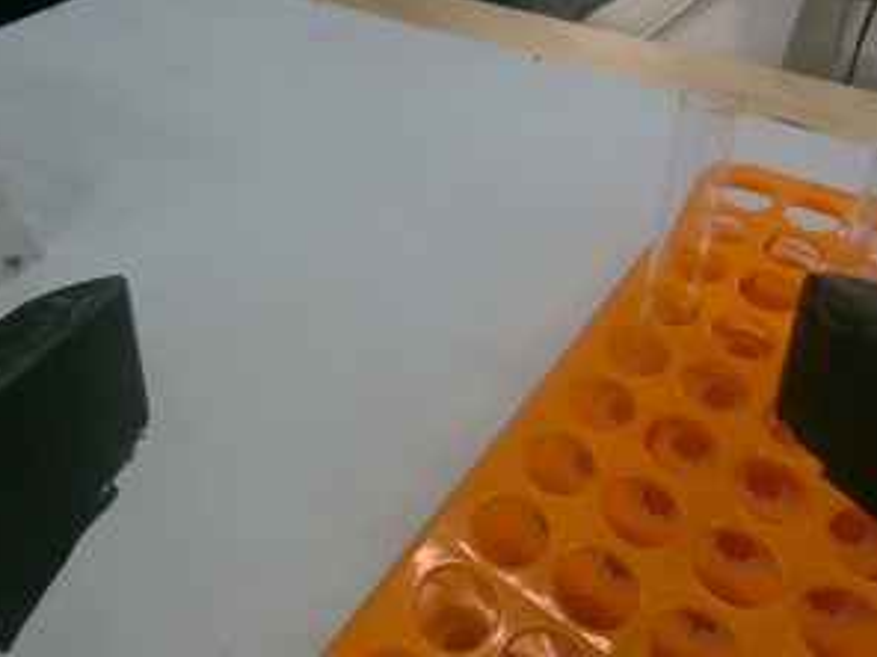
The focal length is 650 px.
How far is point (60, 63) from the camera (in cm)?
46.5
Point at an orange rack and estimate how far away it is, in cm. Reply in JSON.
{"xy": [644, 531], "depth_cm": 15.3}
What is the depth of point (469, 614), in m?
0.142
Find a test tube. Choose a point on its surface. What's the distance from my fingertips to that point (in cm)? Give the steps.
Where the fingertips would meet: at (464, 339), depth ≈ 11.2 cm
Test tube: at (703, 131), depth ≈ 15.7 cm
Ahead = object depth − fingertip depth = 15.7 − 11.2 = 4.5 cm
Right of the fingertips ≈ 6.2 cm
Down from the fingertips ≈ -4.8 cm
Total distance = √(ahead² + right² + down²) = √(4.5² + 6.2² + (-4.8)²) = 9.0 cm
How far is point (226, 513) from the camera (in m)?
0.213
